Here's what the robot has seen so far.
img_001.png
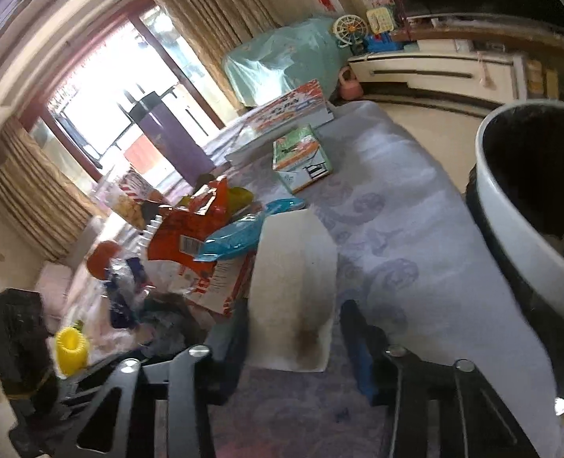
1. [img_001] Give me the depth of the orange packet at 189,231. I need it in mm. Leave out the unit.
178
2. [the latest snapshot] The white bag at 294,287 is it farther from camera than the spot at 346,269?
No.
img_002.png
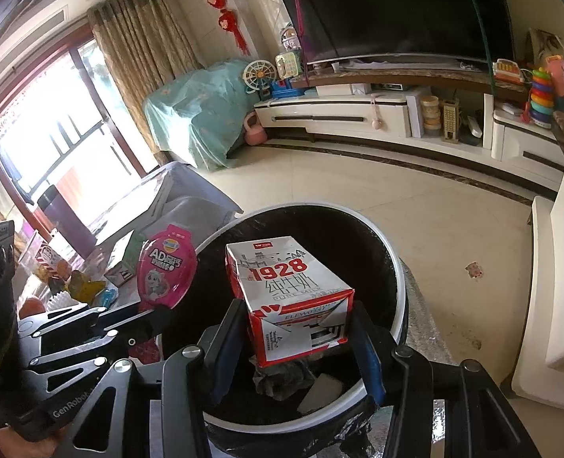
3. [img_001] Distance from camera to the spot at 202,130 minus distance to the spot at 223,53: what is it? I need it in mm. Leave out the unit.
1116
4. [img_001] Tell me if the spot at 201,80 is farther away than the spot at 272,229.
Yes.
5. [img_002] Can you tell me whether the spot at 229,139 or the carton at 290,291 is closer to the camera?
carton at 290,291
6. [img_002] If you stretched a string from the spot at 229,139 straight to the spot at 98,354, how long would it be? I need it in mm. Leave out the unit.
1629
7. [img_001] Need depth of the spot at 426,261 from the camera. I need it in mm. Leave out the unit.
104
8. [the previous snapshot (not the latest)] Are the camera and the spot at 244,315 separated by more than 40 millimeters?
Yes.
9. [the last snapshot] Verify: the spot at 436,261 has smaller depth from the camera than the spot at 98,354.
No.
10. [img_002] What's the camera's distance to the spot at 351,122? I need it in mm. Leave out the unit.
1102
